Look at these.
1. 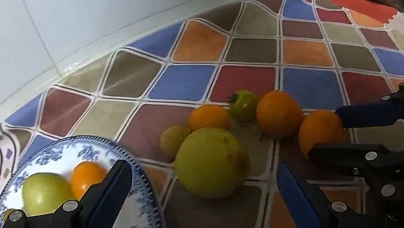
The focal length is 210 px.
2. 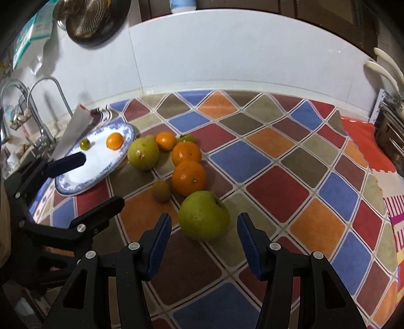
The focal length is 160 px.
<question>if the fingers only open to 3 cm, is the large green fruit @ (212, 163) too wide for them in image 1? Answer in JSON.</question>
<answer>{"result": true}</answer>
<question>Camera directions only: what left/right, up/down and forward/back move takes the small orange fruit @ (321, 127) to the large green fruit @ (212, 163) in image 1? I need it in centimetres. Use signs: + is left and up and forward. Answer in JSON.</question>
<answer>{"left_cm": 7.8, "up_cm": -1.9, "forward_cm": -1.0}</answer>
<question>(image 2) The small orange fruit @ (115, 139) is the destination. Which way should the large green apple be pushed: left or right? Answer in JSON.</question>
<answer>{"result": "left"}</answer>
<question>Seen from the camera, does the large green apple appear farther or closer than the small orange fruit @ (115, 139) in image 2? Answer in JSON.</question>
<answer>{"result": "closer"}</answer>
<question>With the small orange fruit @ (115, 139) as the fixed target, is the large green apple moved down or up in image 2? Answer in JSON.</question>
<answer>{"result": "up"}</answer>
